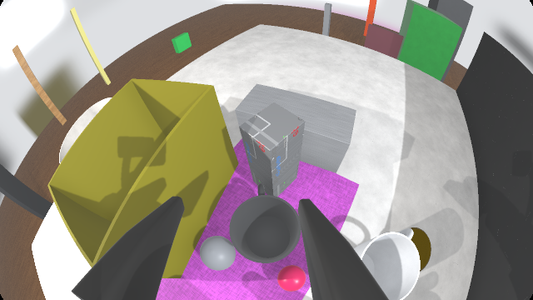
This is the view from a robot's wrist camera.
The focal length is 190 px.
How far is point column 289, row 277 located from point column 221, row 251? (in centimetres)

10.3

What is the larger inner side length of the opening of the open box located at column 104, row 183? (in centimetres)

24.6

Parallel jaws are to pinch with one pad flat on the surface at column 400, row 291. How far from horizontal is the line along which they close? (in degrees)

1

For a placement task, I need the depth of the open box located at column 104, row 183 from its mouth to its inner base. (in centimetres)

18.8

